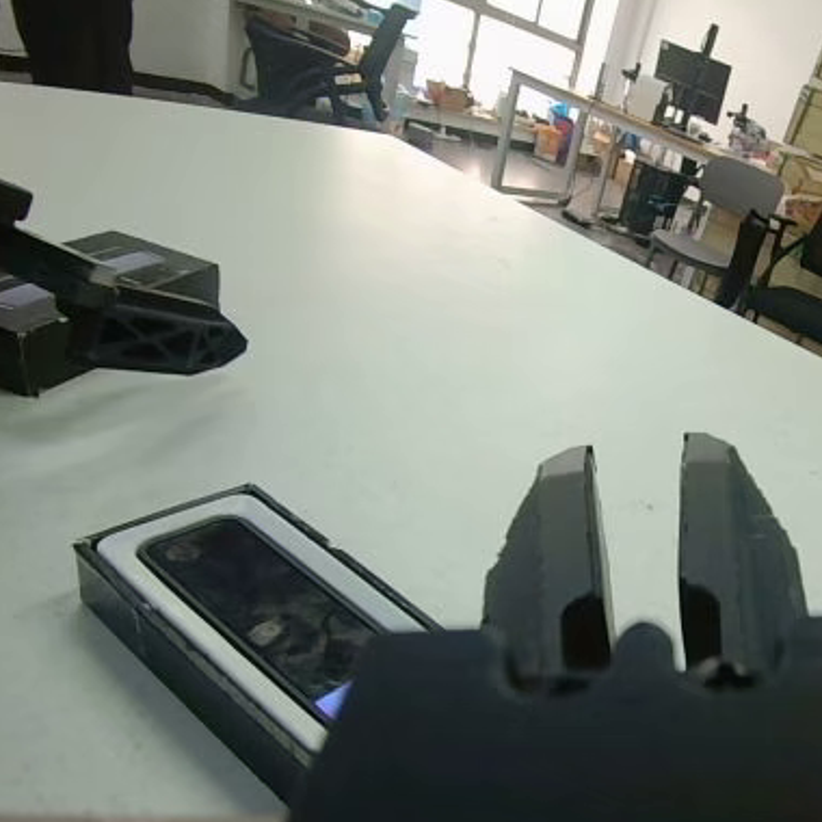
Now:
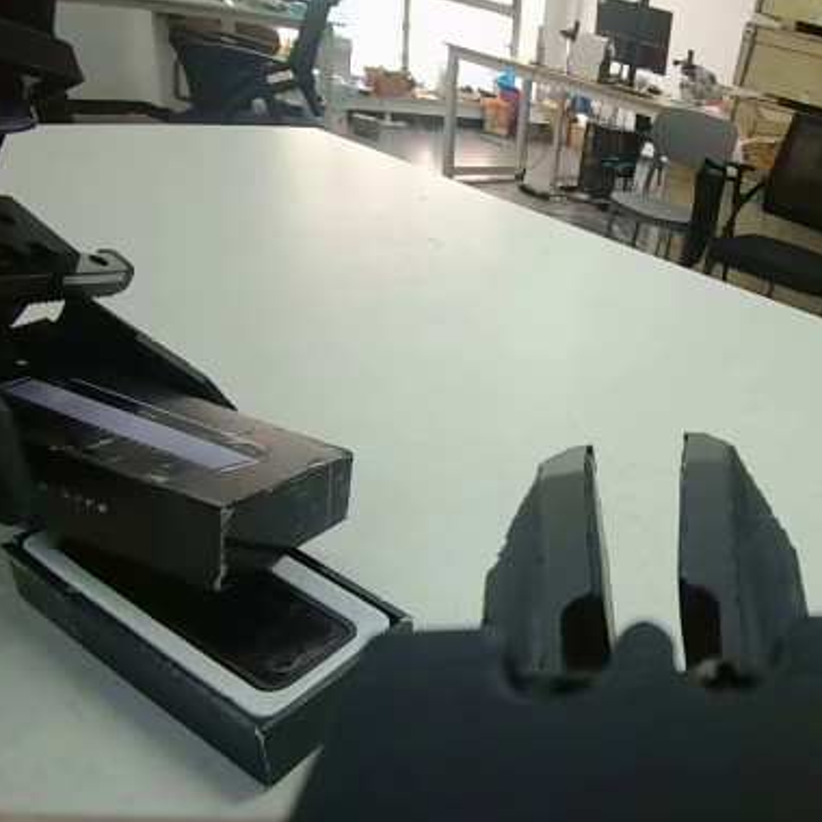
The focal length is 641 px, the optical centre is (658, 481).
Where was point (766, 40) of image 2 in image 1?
[821, 103]
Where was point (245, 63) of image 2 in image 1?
[315, 61]
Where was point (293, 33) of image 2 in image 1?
[365, 39]
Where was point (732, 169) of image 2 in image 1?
[775, 222]
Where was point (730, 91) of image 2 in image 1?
[778, 148]
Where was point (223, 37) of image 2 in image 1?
[296, 34]
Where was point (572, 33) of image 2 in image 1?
[632, 74]
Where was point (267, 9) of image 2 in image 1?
[343, 13]
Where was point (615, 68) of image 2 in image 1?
[670, 112]
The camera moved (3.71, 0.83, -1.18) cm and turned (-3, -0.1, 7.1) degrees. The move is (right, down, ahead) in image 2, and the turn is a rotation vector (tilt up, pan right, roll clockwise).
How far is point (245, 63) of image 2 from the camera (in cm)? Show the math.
Match in image 1: (315, 61)
Lens distortion: small
Without the rotation = (315, 61) rotated by (3, 0.1, -7.1) degrees = (251, 60)
Parallax in x = 251 − 245 = 6 px, too small to triangulate
Estimated depth ≈ 226.5 cm
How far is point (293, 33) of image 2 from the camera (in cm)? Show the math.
Match in image 1: (365, 39)
Lens distortion: small
Without the rotation = (365, 39) rotated by (3, 0.1, -7.1) degrees = (299, 30)
Parallax in x = 299 − 293 = 6 px, too small to triangulate
Estimated depth ≈ 258.3 cm
